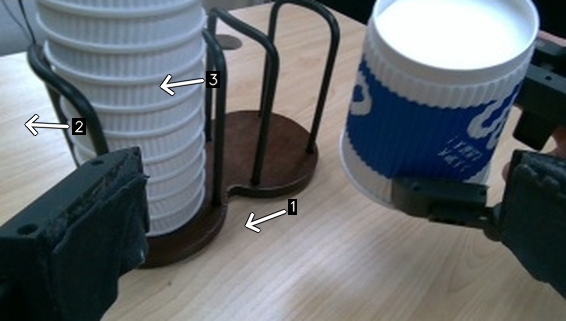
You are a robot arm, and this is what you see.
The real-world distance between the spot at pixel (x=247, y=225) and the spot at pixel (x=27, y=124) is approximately twenty-two centimetres.
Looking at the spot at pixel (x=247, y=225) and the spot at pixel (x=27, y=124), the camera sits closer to the spot at pixel (x=247, y=225).
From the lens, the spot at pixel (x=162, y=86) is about eighteen centimetres away.
